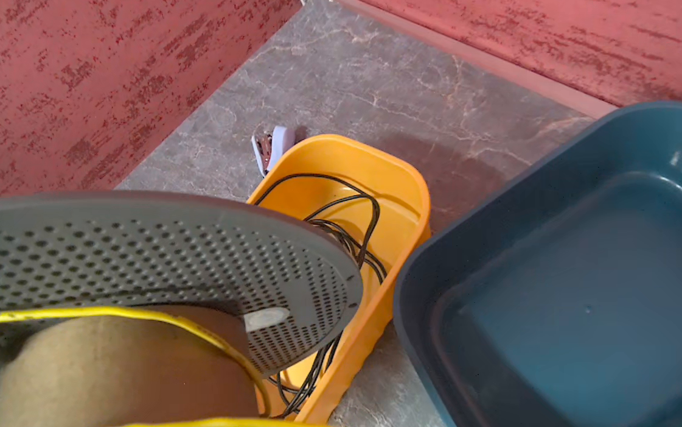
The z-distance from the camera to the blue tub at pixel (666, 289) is 272mm.
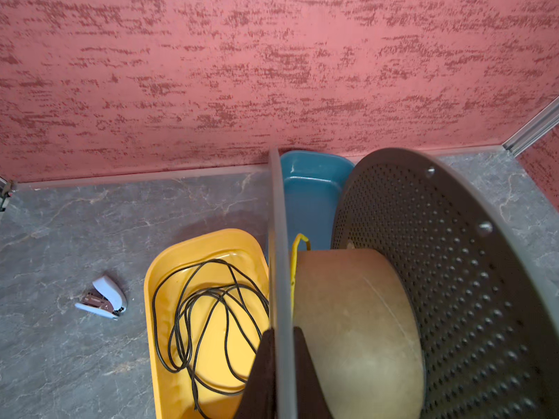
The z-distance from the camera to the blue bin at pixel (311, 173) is 491mm.
